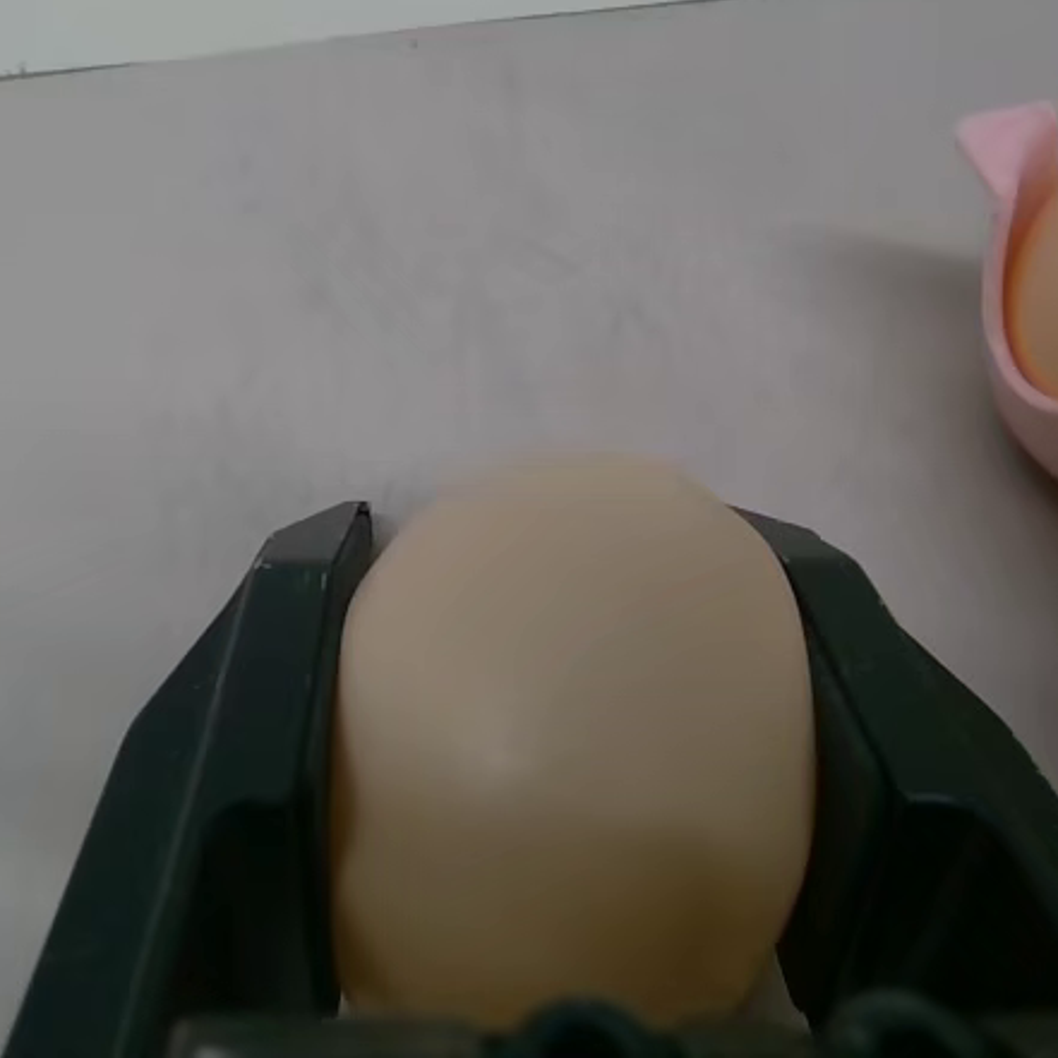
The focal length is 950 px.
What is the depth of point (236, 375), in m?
0.119
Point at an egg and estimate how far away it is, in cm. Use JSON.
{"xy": [572, 764], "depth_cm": 6.3}
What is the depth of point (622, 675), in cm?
6.5
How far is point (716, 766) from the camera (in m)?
0.064
